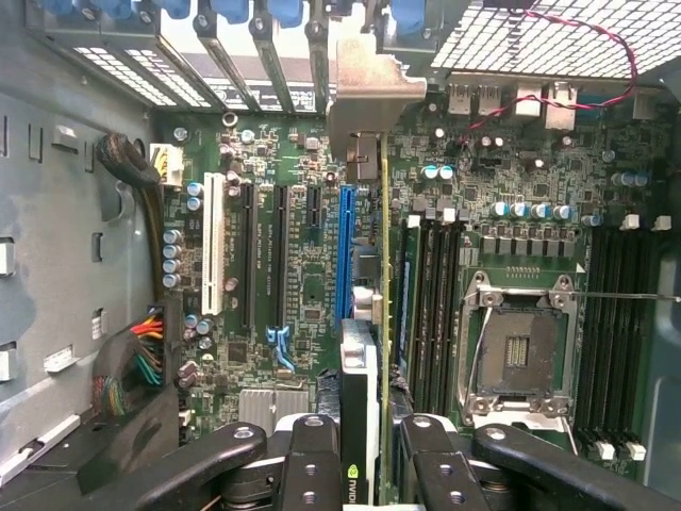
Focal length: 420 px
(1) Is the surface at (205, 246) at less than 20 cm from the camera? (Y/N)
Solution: N
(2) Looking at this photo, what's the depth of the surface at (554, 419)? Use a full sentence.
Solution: The surface at (554, 419) has a depth from the camera of 26.9 cm.
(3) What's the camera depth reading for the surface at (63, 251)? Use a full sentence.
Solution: The distance between the lens and the surface at (63, 251) is 17.9 cm.
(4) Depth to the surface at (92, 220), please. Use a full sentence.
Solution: The surface at (92, 220) has a depth from the camera of 20.0 cm.
